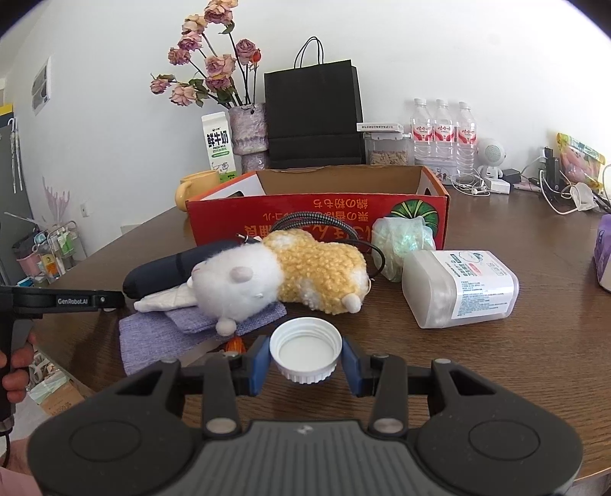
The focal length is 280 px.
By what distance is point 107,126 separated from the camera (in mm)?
954

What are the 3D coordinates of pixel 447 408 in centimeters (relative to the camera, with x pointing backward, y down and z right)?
(-5.9, 3.3, 3.5)

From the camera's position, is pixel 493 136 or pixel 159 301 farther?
pixel 493 136

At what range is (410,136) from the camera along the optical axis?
59.4 centimetres

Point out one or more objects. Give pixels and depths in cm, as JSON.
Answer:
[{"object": "plush sheep", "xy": [282, 276], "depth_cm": 20.9}, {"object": "ridged white lid", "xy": [305, 349], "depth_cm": 13.2}]

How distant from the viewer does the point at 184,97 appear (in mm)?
596

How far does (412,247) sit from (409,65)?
2.215 feet

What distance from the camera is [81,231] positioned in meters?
1.383

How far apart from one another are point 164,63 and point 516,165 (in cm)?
124.3

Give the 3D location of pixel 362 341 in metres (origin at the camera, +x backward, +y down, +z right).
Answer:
(-0.196, 0.047, 0.040)

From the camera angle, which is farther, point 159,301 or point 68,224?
point 68,224

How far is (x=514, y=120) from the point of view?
54.2 centimetres

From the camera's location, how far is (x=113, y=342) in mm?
215

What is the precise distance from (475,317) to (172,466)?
20.5 centimetres

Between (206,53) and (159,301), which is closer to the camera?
(159,301)

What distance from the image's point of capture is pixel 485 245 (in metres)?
0.311

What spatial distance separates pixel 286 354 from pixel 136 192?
129.1 centimetres

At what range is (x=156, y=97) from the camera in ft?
2.718
